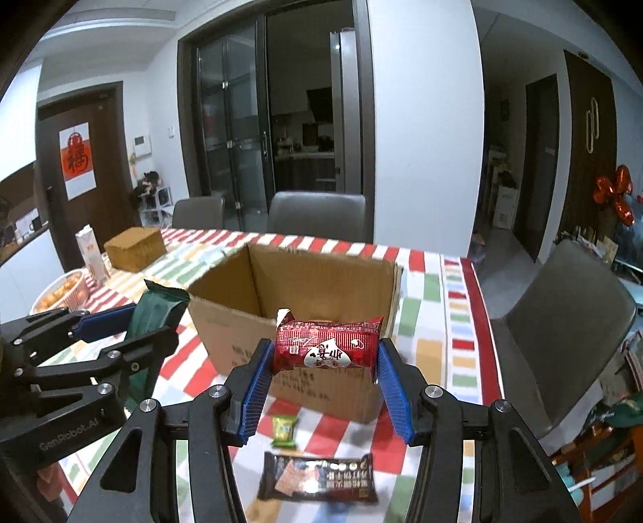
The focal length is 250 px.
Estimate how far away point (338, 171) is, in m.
1.62
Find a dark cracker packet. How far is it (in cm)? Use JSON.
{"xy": [291, 478], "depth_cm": 19.8}
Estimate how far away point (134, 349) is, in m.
0.10
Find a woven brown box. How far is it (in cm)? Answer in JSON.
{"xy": [130, 251], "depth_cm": 60.0}
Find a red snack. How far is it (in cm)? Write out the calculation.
Pixel: (304, 344)
Edge pixels: (276, 340), (377, 349)
Apparent size = sqrt((377 - 276)^2 + (349 - 340)^2) = 101 px
True size: about 4.6 cm
Distance = focal length * true size / apparent size = 250 * 4.6 / 101 = 11.4 cm
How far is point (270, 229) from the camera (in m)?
0.90
